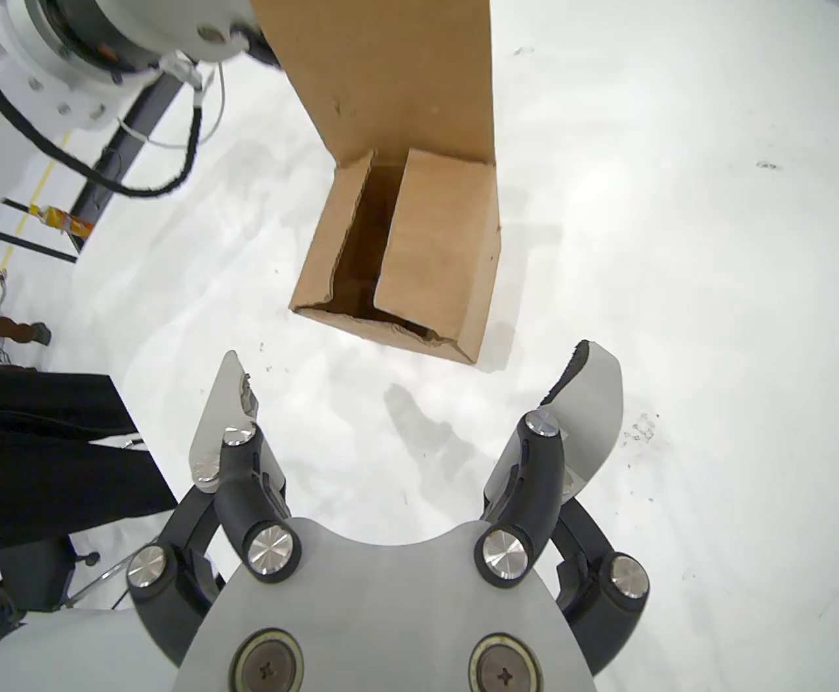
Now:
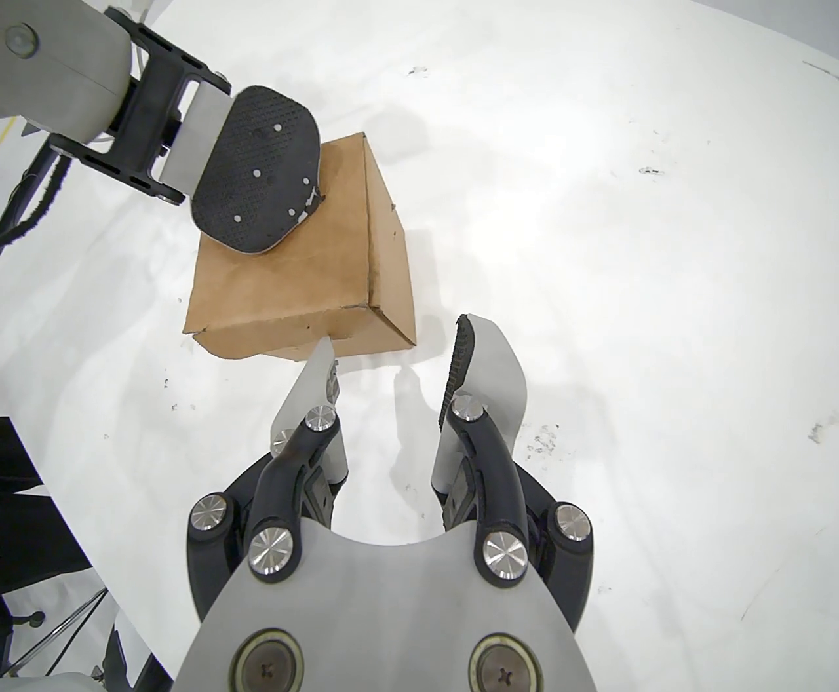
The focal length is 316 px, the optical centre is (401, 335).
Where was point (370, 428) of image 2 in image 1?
[460, 403]
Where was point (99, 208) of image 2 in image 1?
[198, 181]
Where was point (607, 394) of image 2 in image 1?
[710, 388]
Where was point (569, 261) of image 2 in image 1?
[678, 252]
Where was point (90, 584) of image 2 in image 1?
[145, 531]
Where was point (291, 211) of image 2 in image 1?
moved
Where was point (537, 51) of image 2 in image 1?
[649, 35]
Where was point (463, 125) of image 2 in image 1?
[569, 108]
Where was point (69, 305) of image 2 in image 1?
[169, 271]
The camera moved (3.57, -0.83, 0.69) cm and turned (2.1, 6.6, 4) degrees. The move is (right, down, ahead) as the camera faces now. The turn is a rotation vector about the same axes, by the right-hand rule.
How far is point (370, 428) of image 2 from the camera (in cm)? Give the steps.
Same point in image 1: (460, 403)
Lens distortion: small
With the camera's turn undone = (460, 403) rotated by (-2.1, -6.6, -4) degrees = (428, 411)
Parallax in x = 428 - 370 = 58 px
Pixels from centre = 428 - 401 = 27 px
Depth = (focal length * move right - pixels from centre * move ahead) / parallax = (316 * 3.57 - 27 * 0.69) / 58 = (1128.12 - 18.63) / 58 = 1109.49 / 58 = 19.1 cm
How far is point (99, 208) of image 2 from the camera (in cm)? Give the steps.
Same point in image 1: (198, 181)
Lens distortion: too large to triangulate
Estimated depth: about 30.1 cm
